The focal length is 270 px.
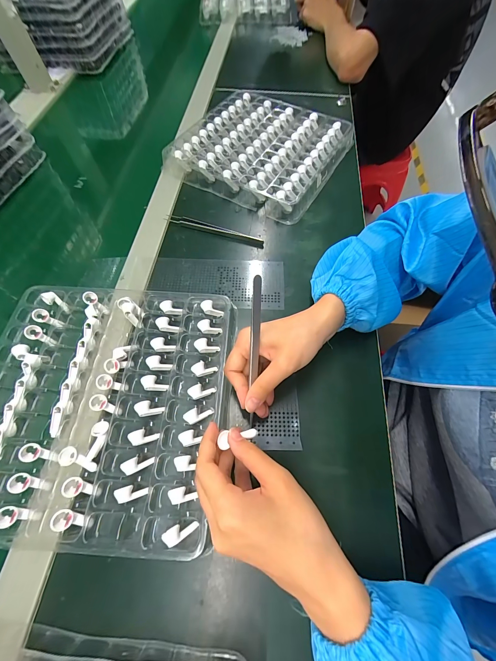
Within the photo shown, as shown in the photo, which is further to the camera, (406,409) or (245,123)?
(245,123)

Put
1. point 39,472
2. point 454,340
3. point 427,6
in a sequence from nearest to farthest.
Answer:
point 39,472 → point 454,340 → point 427,6

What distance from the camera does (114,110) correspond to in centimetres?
72.8

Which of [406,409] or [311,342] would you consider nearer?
[311,342]

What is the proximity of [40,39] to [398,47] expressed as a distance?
2.612 ft

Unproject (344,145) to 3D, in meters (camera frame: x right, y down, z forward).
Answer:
(0.172, -0.328, 0.480)

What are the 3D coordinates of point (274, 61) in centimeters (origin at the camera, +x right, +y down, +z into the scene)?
(6.5, -65.0, 65.5)

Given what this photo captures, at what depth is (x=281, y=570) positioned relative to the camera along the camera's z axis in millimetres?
171

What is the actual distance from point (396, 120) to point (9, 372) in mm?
1079

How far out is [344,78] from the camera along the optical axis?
57.8cm

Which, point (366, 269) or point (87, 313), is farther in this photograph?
point (87, 313)

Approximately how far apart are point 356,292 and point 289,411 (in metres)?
0.142

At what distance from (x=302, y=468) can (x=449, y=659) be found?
0.468 ft

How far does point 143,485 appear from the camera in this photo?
0.251 metres

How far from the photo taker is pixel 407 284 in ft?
1.228

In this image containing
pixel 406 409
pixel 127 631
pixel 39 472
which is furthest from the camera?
pixel 406 409

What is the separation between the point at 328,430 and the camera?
28.1cm

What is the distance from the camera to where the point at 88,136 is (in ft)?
2.521

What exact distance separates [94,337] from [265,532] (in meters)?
0.263

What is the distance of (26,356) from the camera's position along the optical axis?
0.293m

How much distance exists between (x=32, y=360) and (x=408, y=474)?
0.509 meters

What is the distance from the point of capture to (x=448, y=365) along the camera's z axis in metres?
0.299

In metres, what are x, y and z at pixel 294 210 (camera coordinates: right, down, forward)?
(0.071, -0.185, 0.418)
